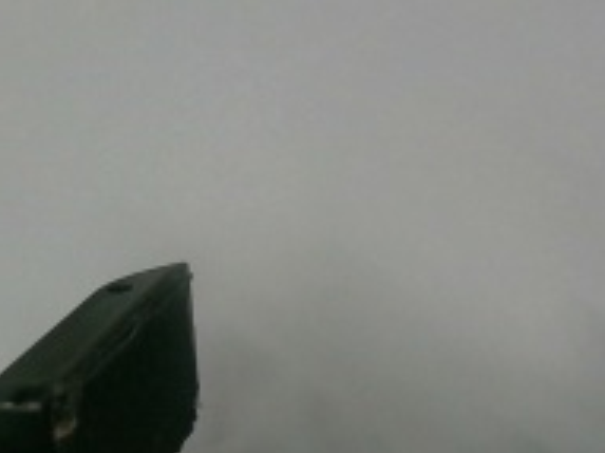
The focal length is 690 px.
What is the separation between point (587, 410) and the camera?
132 millimetres

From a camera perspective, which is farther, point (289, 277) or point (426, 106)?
point (426, 106)

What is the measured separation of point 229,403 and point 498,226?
77 millimetres

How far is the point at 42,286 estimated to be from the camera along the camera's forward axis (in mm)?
153

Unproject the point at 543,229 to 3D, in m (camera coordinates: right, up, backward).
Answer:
(0.059, -0.001, -0.163)

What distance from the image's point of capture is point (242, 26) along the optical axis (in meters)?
0.213

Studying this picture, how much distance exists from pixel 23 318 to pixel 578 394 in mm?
115

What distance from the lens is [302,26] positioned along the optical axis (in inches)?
8.42

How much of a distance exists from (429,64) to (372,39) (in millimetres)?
20

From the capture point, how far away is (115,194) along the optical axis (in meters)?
0.170

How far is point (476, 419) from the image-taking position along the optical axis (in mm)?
131

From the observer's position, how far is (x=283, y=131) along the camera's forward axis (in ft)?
0.605

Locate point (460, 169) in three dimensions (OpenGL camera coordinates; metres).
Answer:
(0.041, 0.015, -0.176)

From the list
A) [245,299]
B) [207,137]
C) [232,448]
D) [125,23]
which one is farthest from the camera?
[125,23]

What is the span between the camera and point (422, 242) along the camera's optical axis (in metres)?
0.160

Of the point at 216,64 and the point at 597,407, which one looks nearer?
the point at 597,407

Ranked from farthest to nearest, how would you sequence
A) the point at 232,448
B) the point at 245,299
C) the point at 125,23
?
the point at 125,23 > the point at 245,299 > the point at 232,448

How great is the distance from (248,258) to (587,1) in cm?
15.3

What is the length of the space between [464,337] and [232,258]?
0.179 feet

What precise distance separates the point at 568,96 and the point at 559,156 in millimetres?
26

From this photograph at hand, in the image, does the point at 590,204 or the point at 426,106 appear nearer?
the point at 590,204

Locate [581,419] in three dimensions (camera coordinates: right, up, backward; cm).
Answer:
(5.6, -3.9, -13.1)

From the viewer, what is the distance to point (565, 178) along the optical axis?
174 mm
